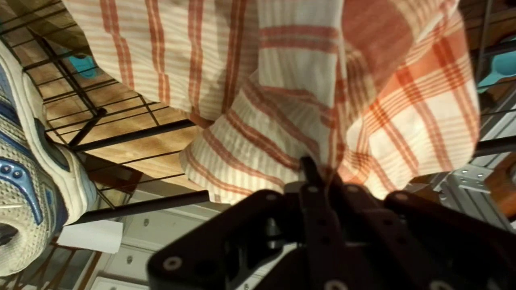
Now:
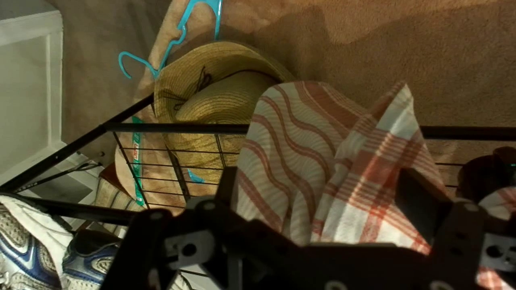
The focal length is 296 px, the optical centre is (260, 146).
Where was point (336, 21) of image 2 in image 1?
out of view
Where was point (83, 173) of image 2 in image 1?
hidden
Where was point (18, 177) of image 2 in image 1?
out of view
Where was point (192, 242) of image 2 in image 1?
on the gripper
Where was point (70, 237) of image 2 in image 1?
out of view
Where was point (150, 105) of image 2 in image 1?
out of view
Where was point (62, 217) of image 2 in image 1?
out of view
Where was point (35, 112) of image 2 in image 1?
out of view
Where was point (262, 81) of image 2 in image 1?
out of view
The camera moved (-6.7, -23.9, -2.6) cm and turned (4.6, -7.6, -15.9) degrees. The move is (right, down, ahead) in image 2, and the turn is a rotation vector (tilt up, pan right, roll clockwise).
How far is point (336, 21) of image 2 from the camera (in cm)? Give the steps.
Same point in image 1: out of view, so can't triangulate
Estimated depth ≈ 41.7 cm
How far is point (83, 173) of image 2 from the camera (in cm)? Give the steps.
Same point in image 1: hidden, so can't triangulate
Estimated depth ≈ 216.2 cm
